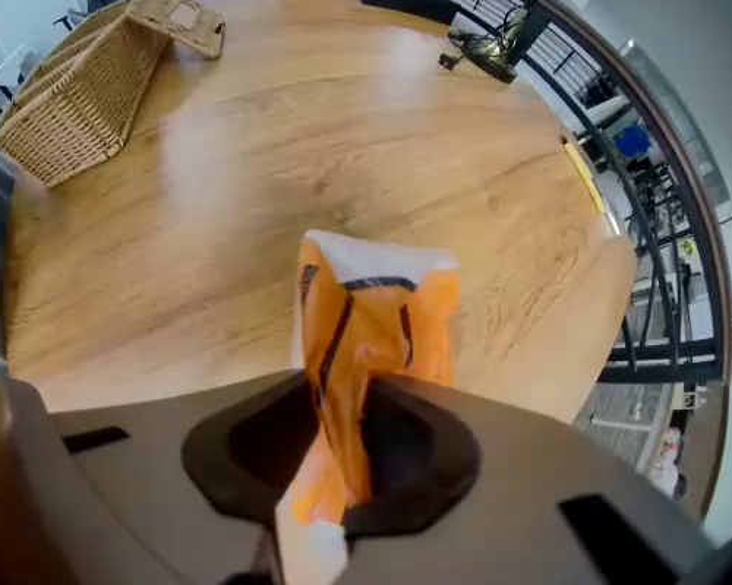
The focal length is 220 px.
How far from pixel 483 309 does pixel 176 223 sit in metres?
0.248

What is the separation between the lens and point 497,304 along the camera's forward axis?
182mm

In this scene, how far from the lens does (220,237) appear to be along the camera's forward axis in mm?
128

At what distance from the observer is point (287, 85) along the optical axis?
0.156 meters

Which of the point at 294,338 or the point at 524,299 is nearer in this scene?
the point at 294,338

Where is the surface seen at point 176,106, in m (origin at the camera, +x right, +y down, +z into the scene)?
(-0.183, -0.179, 0.122)

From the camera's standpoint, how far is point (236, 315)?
126mm

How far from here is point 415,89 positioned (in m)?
0.201

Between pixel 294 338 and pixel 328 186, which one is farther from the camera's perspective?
pixel 328 186

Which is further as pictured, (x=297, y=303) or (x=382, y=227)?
(x=382, y=227)

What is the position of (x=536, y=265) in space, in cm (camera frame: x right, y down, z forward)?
(18.0, -2.3, 20.5)

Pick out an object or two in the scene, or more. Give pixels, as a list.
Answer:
- open-lidded wicker container [88,87]
- crumpled orange-and-white packet [374,321]

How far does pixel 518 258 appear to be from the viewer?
19.8 centimetres

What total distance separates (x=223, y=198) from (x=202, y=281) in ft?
0.206

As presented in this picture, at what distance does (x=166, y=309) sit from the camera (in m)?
0.112

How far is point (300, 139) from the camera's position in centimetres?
15.2

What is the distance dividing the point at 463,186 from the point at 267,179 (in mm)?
177

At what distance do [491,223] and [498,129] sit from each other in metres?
0.166
